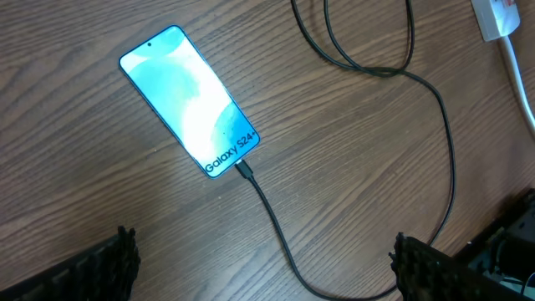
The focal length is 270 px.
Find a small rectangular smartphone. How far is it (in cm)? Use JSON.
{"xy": [165, 68], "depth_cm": 28.2}
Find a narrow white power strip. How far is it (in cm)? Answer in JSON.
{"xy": [500, 17], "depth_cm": 42.1}
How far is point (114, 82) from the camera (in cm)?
27.4
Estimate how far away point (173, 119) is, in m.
0.29
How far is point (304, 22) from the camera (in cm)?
34.0
